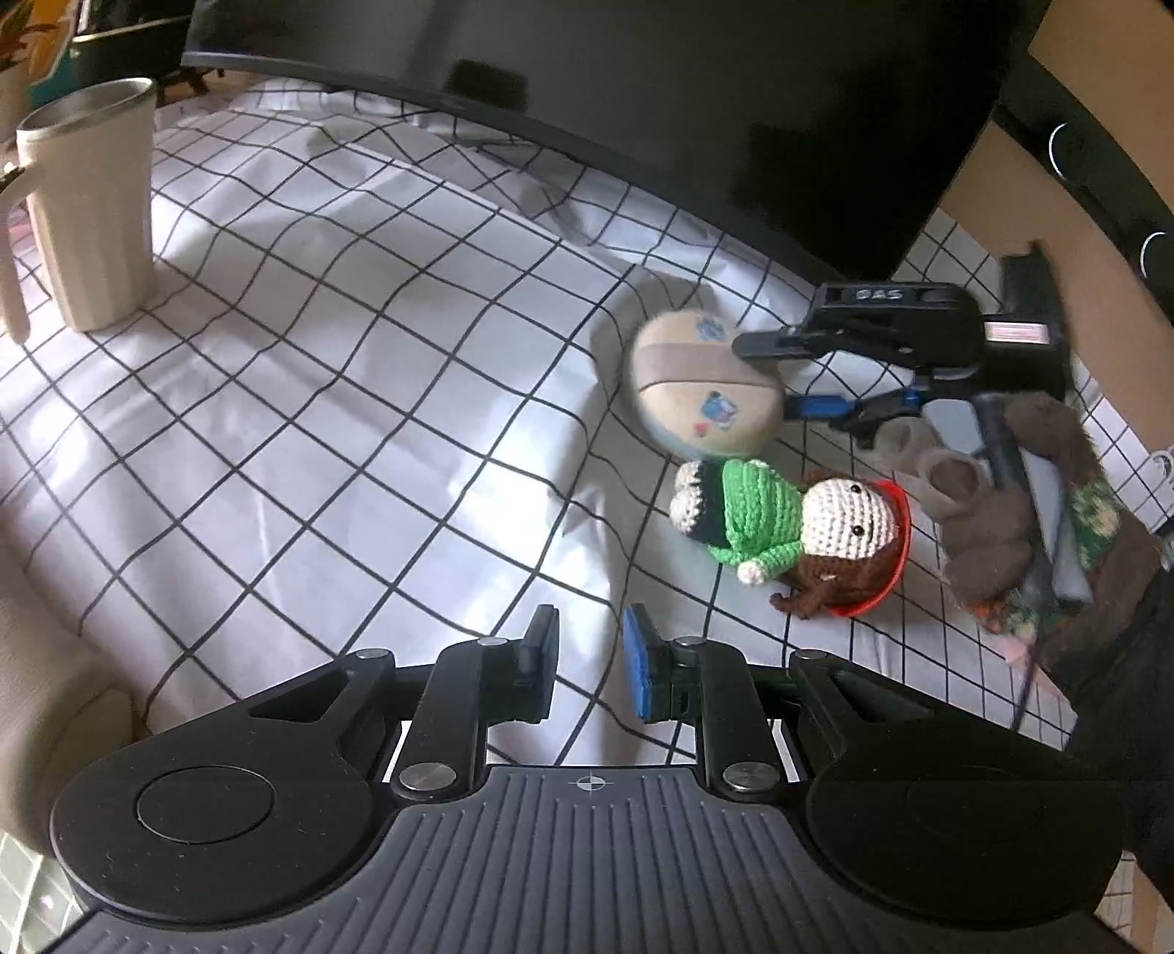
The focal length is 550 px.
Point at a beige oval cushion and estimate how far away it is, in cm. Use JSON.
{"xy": [705, 390], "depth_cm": 28.7}
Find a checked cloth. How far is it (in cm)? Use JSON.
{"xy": [331, 368], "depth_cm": 25.9}
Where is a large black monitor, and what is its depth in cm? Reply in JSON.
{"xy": [661, 96], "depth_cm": 30.7}
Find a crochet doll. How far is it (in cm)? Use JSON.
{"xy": [771, 514], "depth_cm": 26.0}
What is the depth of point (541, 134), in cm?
34.6
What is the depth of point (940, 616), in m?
0.322
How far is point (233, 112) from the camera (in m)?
0.324
